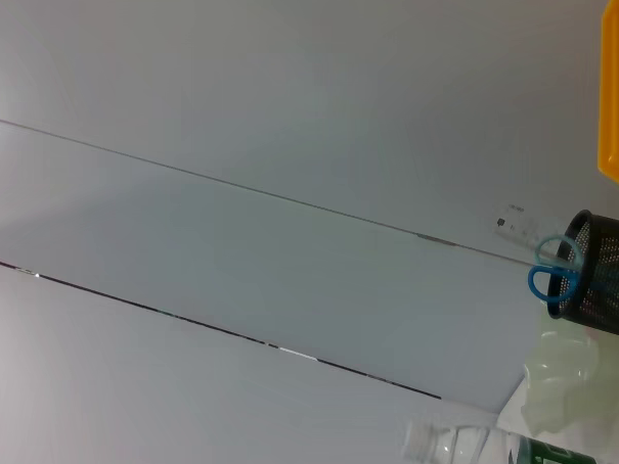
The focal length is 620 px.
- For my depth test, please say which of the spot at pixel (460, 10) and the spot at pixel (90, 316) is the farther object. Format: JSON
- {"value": "spot at pixel (90, 316)"}
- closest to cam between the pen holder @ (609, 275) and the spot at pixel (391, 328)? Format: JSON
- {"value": "pen holder @ (609, 275)"}
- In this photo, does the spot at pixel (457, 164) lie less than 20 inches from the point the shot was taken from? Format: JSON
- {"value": false}
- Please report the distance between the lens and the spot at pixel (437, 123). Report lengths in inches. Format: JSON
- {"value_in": 25.2}
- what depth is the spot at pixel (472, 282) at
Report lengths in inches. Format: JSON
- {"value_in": 32.0}
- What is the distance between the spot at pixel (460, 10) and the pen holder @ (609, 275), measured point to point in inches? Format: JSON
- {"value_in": 10.6}
